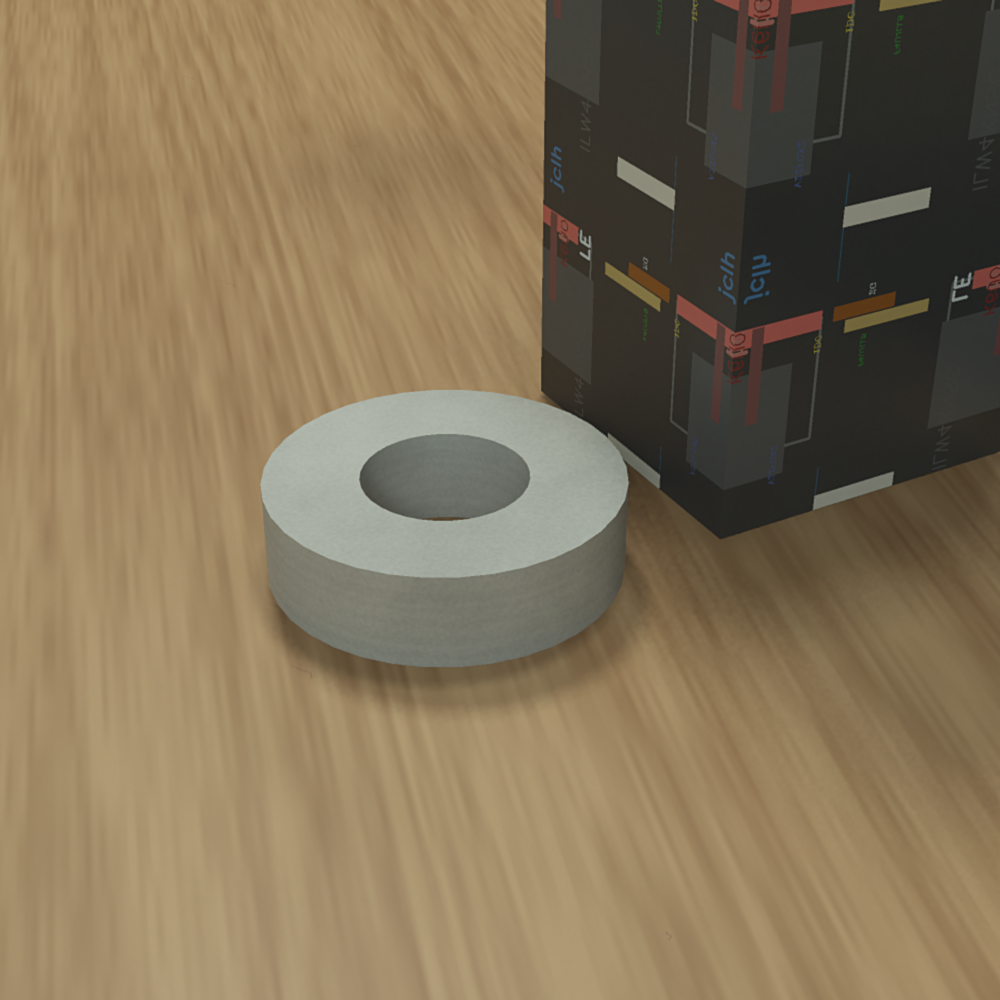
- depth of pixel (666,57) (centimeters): 32.6
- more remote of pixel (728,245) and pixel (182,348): pixel (182,348)
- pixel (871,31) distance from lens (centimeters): 31.1
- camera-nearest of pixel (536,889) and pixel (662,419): pixel (536,889)
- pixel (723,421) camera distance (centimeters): 34.0
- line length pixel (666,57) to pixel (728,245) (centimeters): 3.6
